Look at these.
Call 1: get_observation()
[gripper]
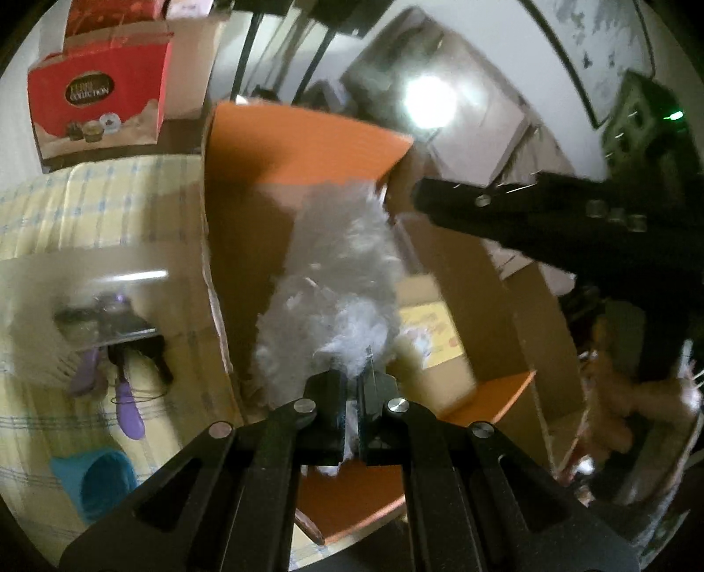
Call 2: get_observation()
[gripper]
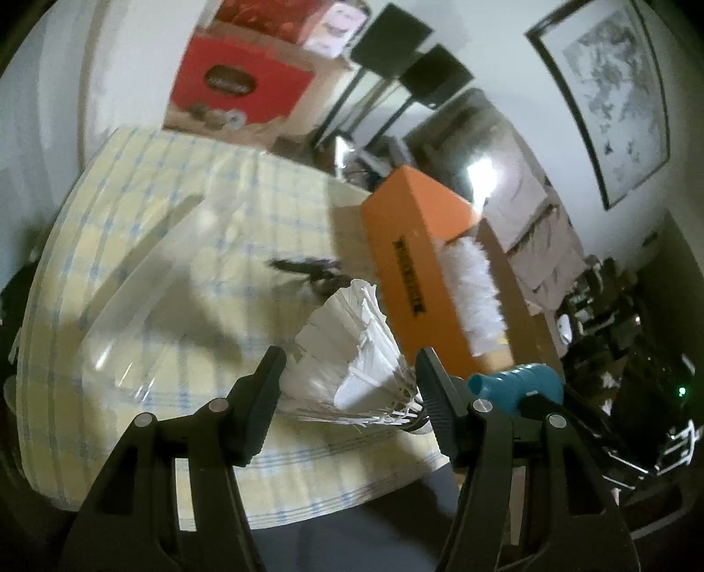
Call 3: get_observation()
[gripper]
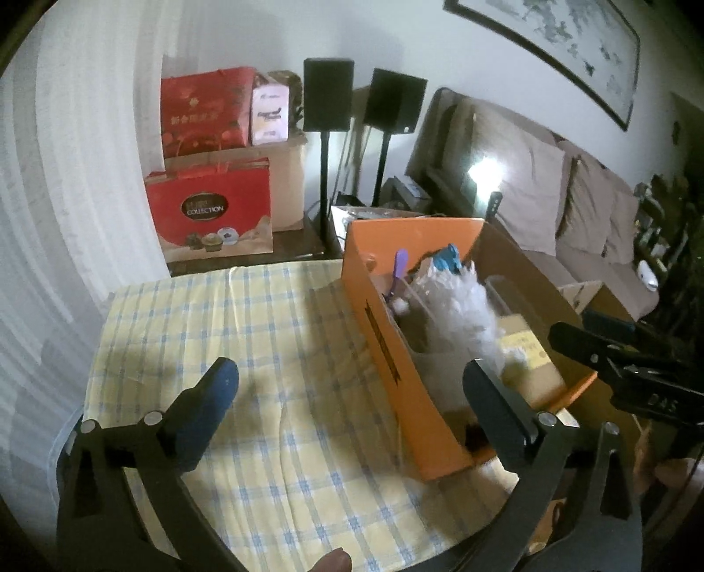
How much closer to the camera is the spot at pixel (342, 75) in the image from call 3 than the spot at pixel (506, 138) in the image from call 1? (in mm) 307 mm
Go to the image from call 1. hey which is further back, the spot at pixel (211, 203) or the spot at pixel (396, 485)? the spot at pixel (211, 203)
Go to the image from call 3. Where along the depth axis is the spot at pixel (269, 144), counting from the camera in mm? 590 mm
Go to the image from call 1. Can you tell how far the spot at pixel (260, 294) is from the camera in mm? 214 mm
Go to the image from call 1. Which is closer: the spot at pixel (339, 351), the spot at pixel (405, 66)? the spot at pixel (339, 351)
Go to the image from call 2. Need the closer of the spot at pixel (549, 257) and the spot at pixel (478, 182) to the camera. the spot at pixel (478, 182)
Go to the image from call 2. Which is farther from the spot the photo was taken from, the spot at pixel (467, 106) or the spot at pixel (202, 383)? the spot at pixel (467, 106)
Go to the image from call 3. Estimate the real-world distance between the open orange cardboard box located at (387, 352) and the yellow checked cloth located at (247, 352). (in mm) 152 mm
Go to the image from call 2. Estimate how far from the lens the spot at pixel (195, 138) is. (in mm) 256 mm
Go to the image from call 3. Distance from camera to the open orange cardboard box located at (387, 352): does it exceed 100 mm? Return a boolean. true
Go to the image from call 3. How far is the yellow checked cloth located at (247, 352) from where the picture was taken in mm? 278 mm
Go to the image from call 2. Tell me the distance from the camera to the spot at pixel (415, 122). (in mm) 992 mm
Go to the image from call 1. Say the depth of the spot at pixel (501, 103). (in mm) 736 mm
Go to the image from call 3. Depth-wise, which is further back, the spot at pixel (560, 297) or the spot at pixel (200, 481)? the spot at pixel (560, 297)
